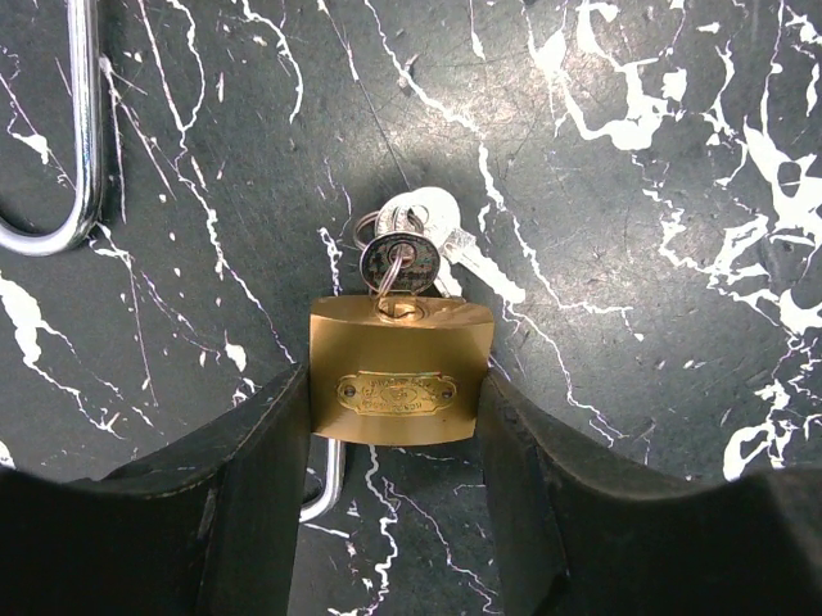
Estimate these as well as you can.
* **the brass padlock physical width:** 4.7 centimetres
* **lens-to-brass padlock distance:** 12.9 centimetres
